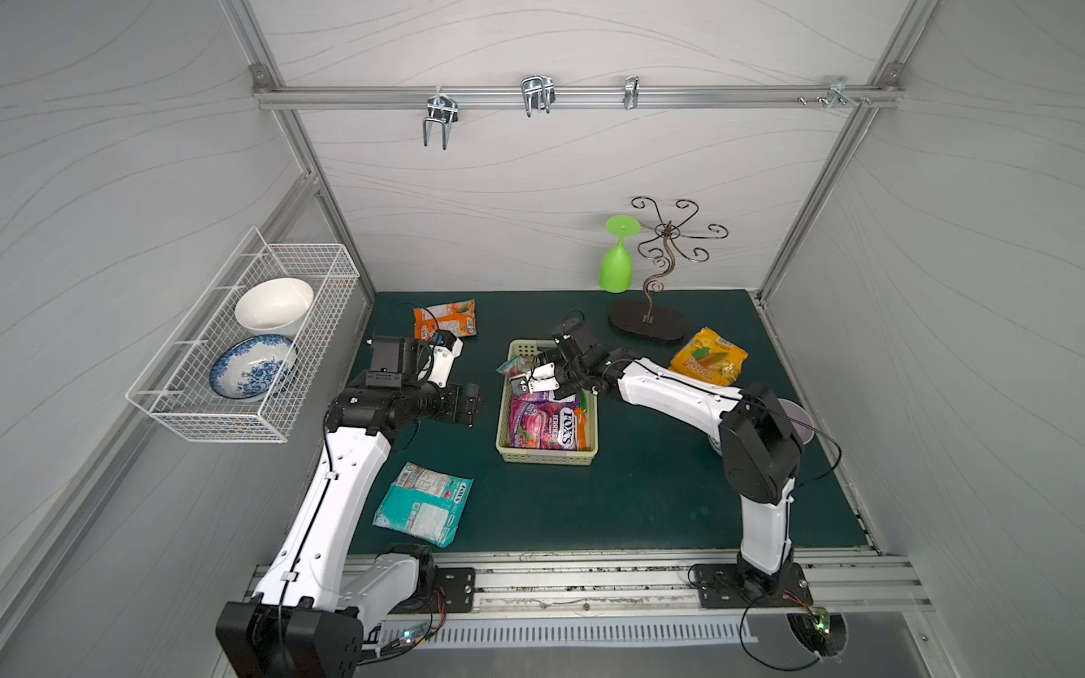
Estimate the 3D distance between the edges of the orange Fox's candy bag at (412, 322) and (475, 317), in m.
0.175
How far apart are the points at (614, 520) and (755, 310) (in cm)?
75.7
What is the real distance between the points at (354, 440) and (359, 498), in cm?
6.4
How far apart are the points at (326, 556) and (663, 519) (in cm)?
64.0
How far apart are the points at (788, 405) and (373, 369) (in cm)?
87.5
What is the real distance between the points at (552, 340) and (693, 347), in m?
0.502
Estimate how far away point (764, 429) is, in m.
0.553
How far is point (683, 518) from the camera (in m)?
0.835
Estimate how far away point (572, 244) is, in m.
1.152
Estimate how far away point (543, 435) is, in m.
0.899
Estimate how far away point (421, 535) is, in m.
0.797
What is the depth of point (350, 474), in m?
0.455
